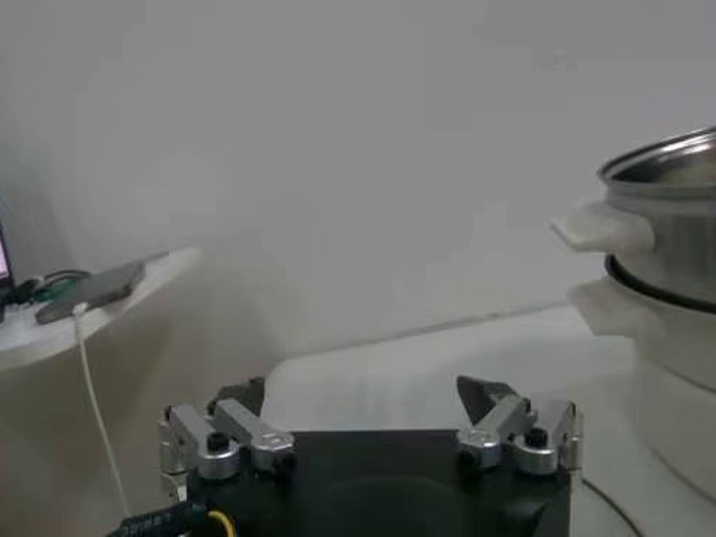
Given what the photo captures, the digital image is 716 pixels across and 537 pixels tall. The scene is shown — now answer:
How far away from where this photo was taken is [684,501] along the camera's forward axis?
33.6cm

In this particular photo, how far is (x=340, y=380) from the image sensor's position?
2.080 ft

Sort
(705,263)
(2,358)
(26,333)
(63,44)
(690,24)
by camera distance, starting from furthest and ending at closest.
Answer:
(63,44) → (690,24) → (26,333) → (2,358) → (705,263)

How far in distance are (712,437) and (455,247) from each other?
411 millimetres

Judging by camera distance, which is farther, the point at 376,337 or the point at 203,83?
the point at 376,337

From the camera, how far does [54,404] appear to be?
2.779 ft

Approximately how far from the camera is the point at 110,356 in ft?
2.63

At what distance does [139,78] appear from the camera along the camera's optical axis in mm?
669

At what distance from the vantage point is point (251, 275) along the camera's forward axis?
0.73 metres

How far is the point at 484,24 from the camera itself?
0.60 meters

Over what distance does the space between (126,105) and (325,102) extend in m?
0.30

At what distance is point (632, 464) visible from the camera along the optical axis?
1.243 feet

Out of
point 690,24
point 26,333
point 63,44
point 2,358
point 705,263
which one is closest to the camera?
point 705,263

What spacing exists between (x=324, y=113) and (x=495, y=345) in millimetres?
383

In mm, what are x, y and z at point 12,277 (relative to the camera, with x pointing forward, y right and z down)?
(669, -503, 14)

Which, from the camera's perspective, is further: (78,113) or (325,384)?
(78,113)

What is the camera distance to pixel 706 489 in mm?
322

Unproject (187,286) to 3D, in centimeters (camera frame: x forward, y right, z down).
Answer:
(75.0, -27.2, 2.9)

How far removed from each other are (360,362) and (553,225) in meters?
0.37

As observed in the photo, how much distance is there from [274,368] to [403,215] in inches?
11.80

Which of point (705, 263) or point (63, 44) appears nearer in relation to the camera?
point (705, 263)

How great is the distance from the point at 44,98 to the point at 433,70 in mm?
571

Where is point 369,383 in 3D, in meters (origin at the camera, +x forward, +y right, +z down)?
(0.607, 0.014, 0.145)
